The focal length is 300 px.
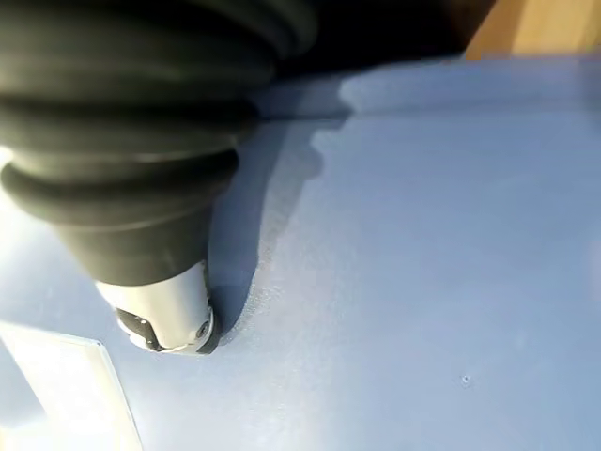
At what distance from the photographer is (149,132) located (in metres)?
0.108

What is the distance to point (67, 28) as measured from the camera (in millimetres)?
83

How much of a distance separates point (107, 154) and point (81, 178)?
0.017 meters

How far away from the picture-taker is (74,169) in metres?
0.112

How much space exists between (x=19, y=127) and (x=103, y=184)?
0.031 m

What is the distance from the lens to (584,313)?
14.8cm

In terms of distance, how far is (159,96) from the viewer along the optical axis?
10.4 cm

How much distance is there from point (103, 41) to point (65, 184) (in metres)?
0.057

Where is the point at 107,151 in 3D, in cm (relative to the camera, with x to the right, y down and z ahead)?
(-6.4, -3.2, 10.7)

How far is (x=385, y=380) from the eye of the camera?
0.170m

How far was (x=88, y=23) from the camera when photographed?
8.5 centimetres

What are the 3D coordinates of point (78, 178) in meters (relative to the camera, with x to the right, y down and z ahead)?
(-0.080, -0.024, 0.115)

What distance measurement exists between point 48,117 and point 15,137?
0.017 m

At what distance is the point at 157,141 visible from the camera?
4.38 inches

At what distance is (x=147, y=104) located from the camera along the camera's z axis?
4.08 inches

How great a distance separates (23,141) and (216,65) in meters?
0.074

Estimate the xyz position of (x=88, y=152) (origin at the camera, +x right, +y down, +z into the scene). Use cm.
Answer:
(-7.1, -3.1, 10.7)
